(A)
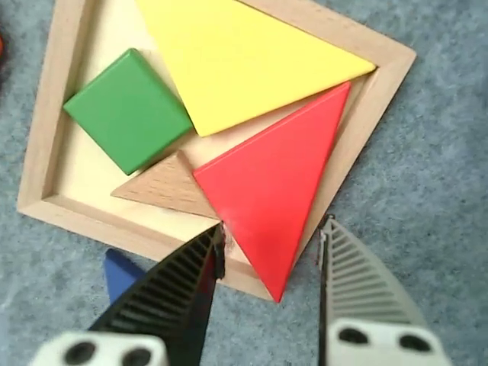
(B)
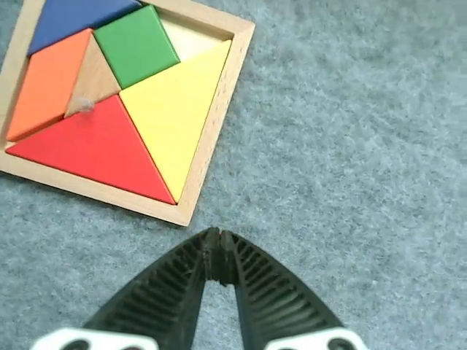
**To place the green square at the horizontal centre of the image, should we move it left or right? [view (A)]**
Right.

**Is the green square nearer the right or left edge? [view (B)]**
Left.

